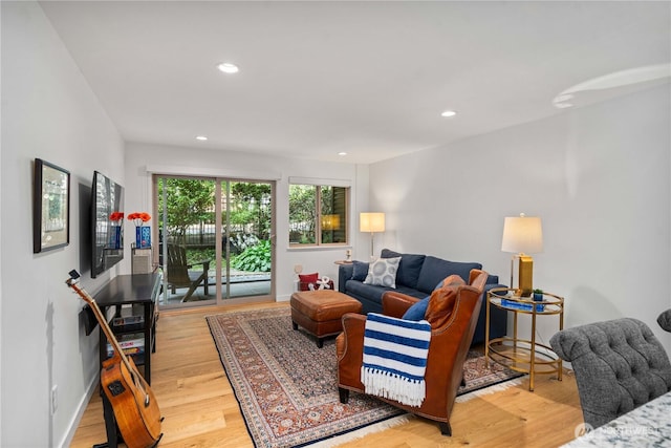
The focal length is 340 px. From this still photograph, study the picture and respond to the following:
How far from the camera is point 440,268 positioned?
13.3 ft

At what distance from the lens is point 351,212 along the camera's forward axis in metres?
6.14

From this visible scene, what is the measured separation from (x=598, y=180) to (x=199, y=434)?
11.8 feet

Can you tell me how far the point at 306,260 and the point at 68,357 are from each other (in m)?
3.87

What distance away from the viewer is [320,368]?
9.87 feet

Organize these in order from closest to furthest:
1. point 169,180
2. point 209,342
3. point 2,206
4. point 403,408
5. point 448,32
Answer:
point 2,206
point 448,32
point 403,408
point 209,342
point 169,180

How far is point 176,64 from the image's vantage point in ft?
7.35

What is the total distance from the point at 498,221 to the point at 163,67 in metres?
3.52

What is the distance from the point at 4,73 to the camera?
1.30 metres

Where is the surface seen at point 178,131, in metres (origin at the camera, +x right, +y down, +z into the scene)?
(-1.82, -1.07, 3.96)

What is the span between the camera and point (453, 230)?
4414 millimetres

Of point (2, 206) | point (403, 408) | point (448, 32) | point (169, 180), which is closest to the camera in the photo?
point (2, 206)

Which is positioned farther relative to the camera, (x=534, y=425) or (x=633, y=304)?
(x=633, y=304)

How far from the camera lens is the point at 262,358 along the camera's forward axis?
128 inches

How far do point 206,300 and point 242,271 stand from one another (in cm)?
69

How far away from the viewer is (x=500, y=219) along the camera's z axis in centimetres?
380

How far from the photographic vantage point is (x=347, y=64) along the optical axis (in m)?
2.22

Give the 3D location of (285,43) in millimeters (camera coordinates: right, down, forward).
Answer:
(-286, -1036, 1954)

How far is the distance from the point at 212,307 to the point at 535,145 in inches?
185

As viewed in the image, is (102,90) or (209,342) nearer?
(102,90)

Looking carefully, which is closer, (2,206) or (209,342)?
(2,206)

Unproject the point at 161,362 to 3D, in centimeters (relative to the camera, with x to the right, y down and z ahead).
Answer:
(-162, 129, 318)

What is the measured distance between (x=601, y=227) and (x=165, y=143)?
4989mm
